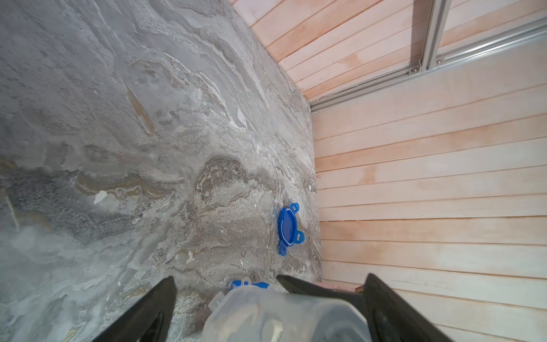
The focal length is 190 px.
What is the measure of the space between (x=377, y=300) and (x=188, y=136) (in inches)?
10.26

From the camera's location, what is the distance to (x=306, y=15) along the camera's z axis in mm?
450

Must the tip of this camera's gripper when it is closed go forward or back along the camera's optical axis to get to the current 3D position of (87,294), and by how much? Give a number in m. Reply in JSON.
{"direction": "forward", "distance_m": 0.066}

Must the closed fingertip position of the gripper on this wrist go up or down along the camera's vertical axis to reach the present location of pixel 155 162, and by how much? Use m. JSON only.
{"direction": "up", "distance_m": 0.064}

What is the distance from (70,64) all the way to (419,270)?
33.31 inches

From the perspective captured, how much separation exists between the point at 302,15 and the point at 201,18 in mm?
258

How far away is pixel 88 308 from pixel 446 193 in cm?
79.8

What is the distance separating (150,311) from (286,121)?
512mm

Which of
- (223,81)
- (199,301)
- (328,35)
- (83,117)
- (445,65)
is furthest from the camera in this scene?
(445,65)

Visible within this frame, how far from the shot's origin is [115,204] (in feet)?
0.61

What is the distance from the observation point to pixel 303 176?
1.958 ft

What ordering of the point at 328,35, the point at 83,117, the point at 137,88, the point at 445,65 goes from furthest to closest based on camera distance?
the point at 445,65, the point at 328,35, the point at 137,88, the point at 83,117

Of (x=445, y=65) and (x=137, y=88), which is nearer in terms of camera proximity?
(x=137, y=88)

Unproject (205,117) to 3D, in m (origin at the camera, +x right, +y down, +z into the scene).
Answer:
(-0.096, -0.083, 0.295)

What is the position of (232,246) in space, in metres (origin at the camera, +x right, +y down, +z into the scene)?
(-0.058, 0.108, 0.309)

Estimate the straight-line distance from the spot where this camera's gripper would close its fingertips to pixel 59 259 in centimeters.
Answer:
17.5

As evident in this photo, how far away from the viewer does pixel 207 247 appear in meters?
0.27

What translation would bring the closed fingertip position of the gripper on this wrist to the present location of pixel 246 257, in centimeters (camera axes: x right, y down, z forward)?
(-3.9, 8.3, 23.7)

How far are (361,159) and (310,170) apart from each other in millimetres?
203

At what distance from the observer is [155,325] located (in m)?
0.08

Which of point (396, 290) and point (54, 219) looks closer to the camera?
point (54, 219)

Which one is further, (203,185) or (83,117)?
(203,185)

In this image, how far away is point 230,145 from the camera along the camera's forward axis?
33.6 cm

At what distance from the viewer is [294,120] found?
0.59m

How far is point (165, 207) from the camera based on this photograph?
0.23 meters

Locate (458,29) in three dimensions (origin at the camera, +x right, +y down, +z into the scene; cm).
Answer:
(49.9, -35.8, 50.2)

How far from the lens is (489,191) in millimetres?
526
